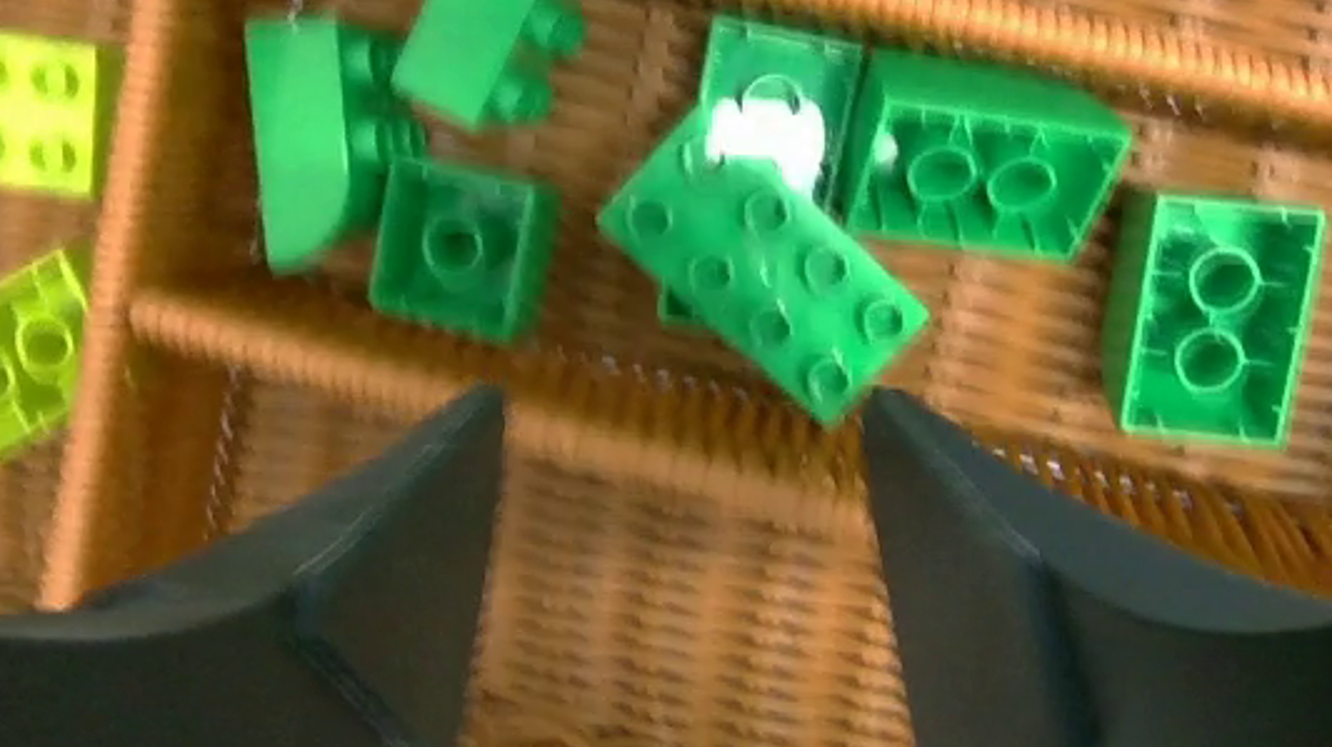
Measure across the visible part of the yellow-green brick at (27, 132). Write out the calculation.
True size ≈ 3.2 cm
Opposite edges: (20, 187), (39, 39)
Apparent size = √((39 − 20)² + (187 − 39)²) = 149 px
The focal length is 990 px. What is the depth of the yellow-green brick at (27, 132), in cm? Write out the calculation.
Distance = focal length × true size ÷ apparent size = 990 × 3.2 ÷ 149 = 21.3 cm
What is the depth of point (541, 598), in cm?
23.4
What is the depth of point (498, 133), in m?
0.220
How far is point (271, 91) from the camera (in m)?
0.187
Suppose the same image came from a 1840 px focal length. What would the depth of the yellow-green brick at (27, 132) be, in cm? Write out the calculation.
Distance = focal length × true size ÷ apparent size = 1840 × 3.2 ÷ 149 = 39.5 cm
